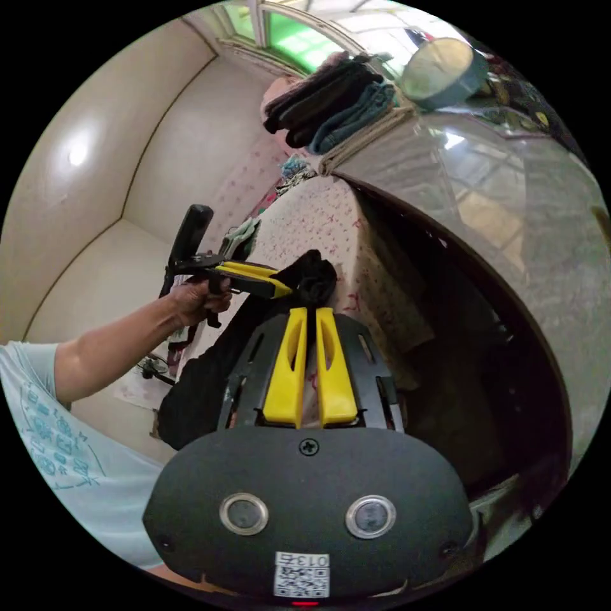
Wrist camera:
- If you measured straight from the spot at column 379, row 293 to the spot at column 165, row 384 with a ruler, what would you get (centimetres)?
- I get 259.7 centimetres.
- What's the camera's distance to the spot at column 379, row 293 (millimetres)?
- It's roughly 283 millimetres from the lens.
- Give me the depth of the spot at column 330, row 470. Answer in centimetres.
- Approximately 3.8 centimetres.
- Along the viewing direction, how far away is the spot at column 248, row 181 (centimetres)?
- About 222.7 centimetres from the camera.
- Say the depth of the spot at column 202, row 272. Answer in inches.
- I'd estimate 8.7 inches.
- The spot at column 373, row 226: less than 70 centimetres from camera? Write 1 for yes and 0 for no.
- 1
